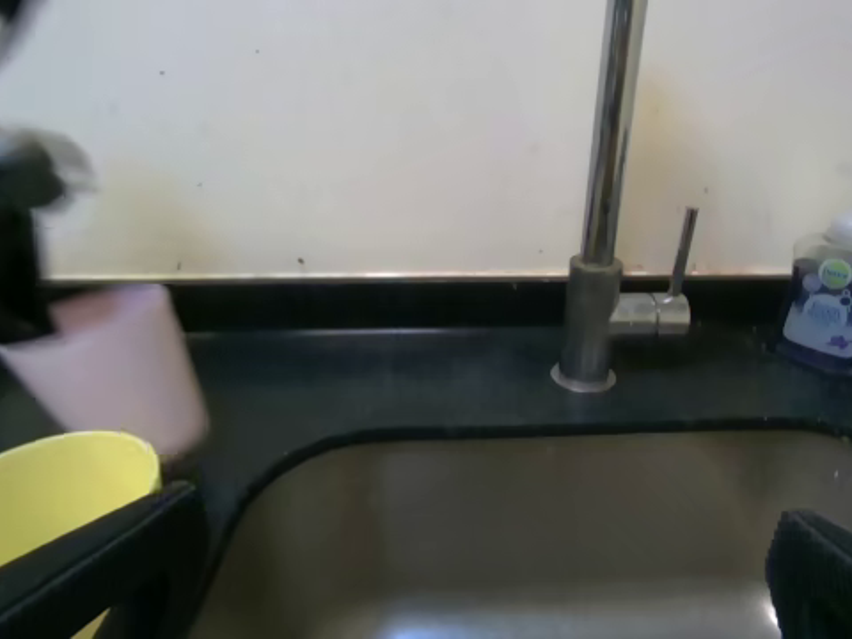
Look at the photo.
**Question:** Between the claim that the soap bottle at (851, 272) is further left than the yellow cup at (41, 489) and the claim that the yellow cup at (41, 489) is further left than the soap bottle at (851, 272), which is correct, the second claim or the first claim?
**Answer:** the second claim

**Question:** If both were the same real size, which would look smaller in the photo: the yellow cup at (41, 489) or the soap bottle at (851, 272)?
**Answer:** the soap bottle

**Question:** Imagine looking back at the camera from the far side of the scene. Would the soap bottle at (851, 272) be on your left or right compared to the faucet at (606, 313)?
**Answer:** left

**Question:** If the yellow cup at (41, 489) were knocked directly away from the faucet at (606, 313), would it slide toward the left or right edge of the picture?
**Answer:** left

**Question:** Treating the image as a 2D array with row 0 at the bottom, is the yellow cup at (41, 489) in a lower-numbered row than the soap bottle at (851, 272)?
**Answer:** yes

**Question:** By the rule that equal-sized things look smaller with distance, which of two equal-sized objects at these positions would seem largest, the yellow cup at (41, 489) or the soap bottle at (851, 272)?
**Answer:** the yellow cup

